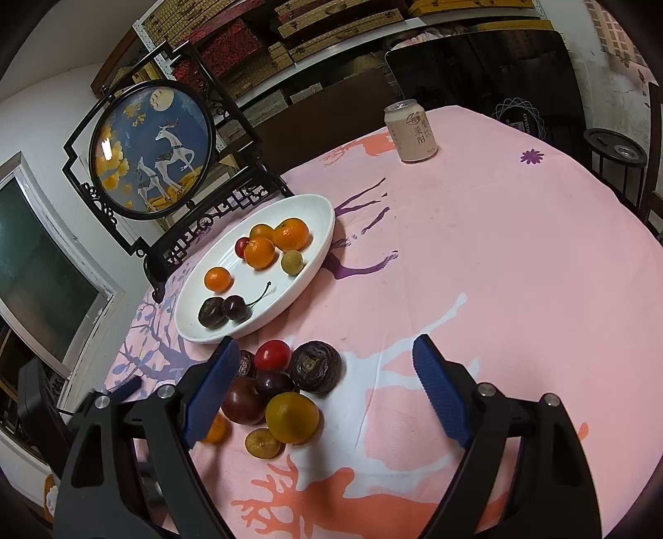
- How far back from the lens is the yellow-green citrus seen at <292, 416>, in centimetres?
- approx. 14.1 centimetres
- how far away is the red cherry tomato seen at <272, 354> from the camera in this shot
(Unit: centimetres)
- approx. 19.5 centimetres
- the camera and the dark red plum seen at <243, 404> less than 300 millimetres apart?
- yes
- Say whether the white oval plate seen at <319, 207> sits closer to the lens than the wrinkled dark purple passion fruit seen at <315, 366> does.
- no
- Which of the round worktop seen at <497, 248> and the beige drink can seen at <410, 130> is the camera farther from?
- the beige drink can
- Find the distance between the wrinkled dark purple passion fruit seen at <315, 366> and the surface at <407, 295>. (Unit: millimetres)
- approx. 92 millimetres
